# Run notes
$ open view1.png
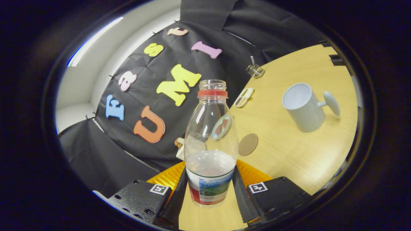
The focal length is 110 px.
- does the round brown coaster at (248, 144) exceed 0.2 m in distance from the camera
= Yes.
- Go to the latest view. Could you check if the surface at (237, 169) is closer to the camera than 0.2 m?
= Yes.
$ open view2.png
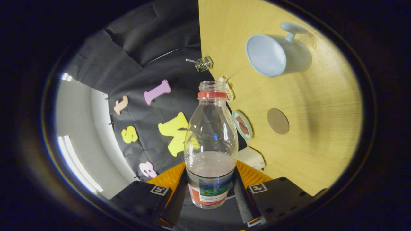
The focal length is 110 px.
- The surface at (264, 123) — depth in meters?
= 0.398
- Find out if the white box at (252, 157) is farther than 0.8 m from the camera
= No.
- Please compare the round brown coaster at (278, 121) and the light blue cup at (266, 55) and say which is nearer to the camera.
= light blue cup
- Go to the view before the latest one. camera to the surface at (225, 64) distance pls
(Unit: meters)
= 0.829
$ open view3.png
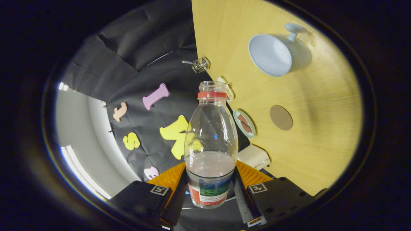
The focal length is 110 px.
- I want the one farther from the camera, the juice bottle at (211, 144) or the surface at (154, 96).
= surface at (154, 96)
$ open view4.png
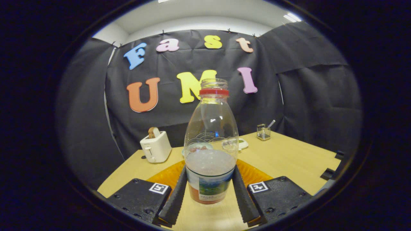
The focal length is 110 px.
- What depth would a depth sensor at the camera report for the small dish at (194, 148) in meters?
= 0.097
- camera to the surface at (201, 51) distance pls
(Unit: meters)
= 0.816
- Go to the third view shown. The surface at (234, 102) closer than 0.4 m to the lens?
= No.
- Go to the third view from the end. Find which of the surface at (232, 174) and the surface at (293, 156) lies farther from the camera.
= surface at (293, 156)
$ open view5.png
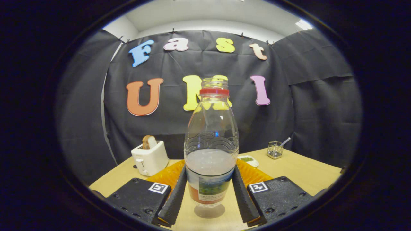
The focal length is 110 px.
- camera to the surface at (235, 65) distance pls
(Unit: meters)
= 0.794
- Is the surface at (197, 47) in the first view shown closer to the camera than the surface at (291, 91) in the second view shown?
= No.
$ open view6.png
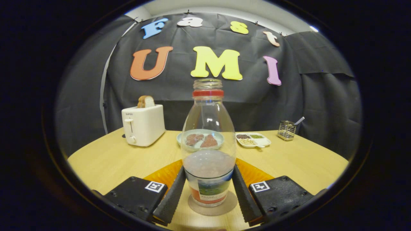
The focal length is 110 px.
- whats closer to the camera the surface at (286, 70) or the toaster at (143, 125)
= toaster at (143, 125)
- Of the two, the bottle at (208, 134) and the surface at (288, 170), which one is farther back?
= surface at (288, 170)
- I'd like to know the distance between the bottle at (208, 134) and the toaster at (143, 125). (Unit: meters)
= 0.324
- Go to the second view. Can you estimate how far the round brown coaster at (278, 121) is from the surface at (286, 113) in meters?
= 0.059
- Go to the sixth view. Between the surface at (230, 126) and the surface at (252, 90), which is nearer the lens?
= surface at (230, 126)
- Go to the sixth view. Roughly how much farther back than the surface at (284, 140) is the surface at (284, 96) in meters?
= 0.281
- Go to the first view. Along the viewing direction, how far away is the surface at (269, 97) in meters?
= 0.440
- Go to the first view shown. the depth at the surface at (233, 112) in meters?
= 0.695
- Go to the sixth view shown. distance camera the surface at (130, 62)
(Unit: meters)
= 0.493
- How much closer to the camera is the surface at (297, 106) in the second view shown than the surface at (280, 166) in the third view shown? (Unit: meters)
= 0.256
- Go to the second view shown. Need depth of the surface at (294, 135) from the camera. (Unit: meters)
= 0.237
